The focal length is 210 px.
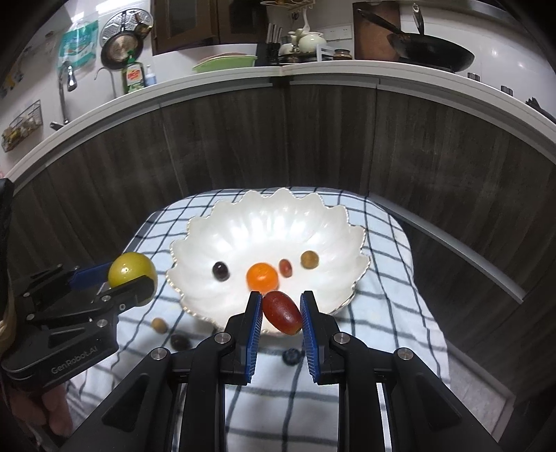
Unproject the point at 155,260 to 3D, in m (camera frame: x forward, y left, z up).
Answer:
(0.362, 0.242, -0.040)

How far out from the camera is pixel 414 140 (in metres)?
0.403

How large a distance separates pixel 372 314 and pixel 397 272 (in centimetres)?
9.3

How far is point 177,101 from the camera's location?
0.471 m

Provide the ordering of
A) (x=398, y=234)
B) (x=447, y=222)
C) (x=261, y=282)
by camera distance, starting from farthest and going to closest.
(x=447, y=222) > (x=398, y=234) > (x=261, y=282)

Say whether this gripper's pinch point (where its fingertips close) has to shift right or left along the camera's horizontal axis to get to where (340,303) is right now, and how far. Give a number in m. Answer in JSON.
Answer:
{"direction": "right", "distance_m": 0.061}

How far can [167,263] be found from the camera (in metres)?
0.358

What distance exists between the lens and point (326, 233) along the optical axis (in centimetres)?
35.1

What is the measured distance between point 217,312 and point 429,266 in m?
0.570

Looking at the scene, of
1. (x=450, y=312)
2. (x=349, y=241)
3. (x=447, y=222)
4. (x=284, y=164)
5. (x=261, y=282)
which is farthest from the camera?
(x=284, y=164)

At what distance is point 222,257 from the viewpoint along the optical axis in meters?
0.359

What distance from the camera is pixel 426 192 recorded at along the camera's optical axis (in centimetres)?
44.1

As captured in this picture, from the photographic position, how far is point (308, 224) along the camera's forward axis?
37.5 cm

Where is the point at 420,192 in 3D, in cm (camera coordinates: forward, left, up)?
(45.5, -35.7, 12.3)

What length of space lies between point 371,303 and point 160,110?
0.682 m

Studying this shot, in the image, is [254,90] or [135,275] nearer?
[135,275]

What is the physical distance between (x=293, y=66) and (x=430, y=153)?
0.501 metres

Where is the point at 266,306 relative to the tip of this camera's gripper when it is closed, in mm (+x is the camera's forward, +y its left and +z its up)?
(-15, 9, 0)

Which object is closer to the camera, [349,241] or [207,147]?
[349,241]

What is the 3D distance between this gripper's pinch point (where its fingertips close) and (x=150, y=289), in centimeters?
10.2

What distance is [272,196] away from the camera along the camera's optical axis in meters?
0.398

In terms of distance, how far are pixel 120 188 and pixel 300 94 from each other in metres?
0.655

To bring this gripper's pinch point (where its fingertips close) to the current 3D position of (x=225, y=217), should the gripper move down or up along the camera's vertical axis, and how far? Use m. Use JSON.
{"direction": "up", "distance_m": 0.078}

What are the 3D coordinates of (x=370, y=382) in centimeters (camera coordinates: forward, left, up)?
(5.3, -2.8, -4.5)

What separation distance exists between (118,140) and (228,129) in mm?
359

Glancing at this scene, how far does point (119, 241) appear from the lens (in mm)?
558

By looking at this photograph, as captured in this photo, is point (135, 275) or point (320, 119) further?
point (320, 119)
